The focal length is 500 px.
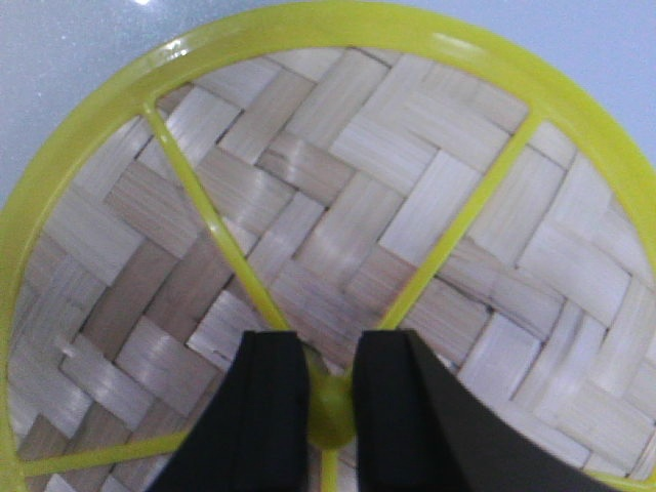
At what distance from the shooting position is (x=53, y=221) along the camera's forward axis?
0.15 m

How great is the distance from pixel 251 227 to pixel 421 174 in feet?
0.16

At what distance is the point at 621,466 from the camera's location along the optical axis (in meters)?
0.14

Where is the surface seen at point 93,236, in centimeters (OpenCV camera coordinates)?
(-6.5, 0.1, 14.2)

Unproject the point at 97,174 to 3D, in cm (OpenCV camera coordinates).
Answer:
(-6.4, -1.7, 14.4)

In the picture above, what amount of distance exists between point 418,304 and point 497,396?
0.104 ft

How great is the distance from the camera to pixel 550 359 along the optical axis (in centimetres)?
13.5

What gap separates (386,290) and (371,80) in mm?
59

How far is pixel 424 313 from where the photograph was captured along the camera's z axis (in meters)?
0.13

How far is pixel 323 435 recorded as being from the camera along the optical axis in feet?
0.38

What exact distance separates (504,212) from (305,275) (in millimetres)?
56

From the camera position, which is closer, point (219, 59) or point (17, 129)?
point (219, 59)

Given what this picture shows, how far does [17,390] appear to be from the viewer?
0.481 feet

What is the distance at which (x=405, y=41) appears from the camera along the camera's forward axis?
0.14 m

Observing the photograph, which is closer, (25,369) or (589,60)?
(25,369)

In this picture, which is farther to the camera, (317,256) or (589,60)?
(589,60)

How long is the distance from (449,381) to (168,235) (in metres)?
0.08

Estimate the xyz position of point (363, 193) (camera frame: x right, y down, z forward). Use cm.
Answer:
(1.0, -1.1, 13.5)

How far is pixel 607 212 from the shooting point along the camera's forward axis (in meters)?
0.14

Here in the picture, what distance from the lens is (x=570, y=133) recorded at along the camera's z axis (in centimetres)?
14.3

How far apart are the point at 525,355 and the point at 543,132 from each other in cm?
6.1
